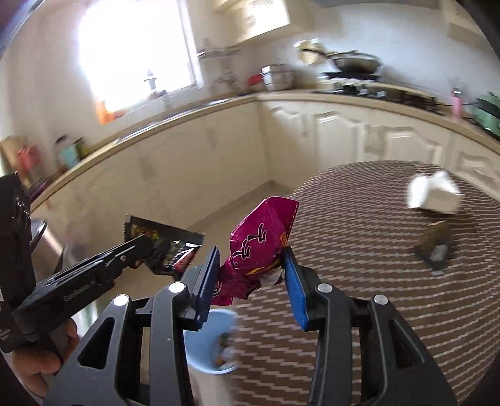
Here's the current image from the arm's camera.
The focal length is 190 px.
Depth-wise, which is further back, the blue bin at (x=202, y=343) or the brown polka-dot cloth at (x=355, y=231)?
=> the blue bin
Could you tell me whether the pink wrapper at (x=259, y=239) would fit into a gap 5 cm wide?
=> yes
Now find how far the pink wrapper at (x=259, y=239) is from the blue bin at (x=202, y=343).
=> 73.5 cm
Estimate how far from the lens the pink wrapper at (x=259, y=239) is.
=> 11.1 cm
